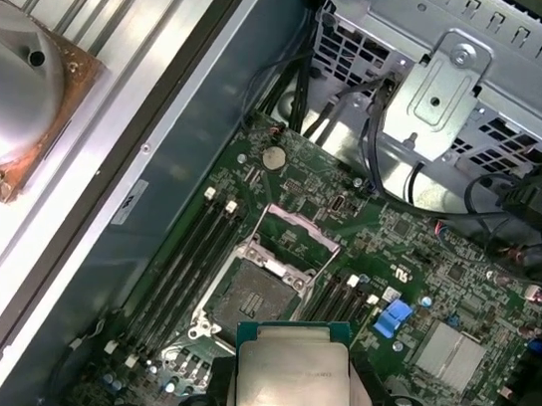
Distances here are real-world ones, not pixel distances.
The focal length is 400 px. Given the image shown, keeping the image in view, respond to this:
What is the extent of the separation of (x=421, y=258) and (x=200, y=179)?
0.20 meters

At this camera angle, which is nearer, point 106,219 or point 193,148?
point 106,219

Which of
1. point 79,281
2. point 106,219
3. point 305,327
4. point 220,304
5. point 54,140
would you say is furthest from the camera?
point 54,140

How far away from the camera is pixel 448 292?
327mm

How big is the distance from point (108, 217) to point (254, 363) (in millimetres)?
97

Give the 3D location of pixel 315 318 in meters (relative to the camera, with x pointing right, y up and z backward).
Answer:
(0.036, -0.095, -0.321)

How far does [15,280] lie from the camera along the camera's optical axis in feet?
1.13

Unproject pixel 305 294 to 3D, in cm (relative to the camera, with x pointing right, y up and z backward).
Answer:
(2.8, -7.5, -32.2)

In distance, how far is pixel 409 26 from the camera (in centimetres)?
26.7

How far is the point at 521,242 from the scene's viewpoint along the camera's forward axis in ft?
1.06

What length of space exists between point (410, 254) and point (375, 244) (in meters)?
0.03

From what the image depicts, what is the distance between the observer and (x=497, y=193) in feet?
1.16

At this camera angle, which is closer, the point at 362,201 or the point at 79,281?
the point at 79,281

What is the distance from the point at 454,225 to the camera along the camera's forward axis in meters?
0.34

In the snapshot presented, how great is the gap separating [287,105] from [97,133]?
0.576 ft

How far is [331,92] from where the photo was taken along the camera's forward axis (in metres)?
0.36

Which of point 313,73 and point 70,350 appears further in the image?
point 313,73

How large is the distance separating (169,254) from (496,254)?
27.3 cm

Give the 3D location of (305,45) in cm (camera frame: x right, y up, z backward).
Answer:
(2.9, 13.5, -34.1)

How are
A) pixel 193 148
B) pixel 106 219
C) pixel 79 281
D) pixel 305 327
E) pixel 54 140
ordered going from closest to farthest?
pixel 305 327 < pixel 106 219 < pixel 79 281 < pixel 193 148 < pixel 54 140

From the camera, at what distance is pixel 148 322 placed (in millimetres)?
326

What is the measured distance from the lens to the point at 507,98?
0.859 feet

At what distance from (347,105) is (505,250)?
183 millimetres
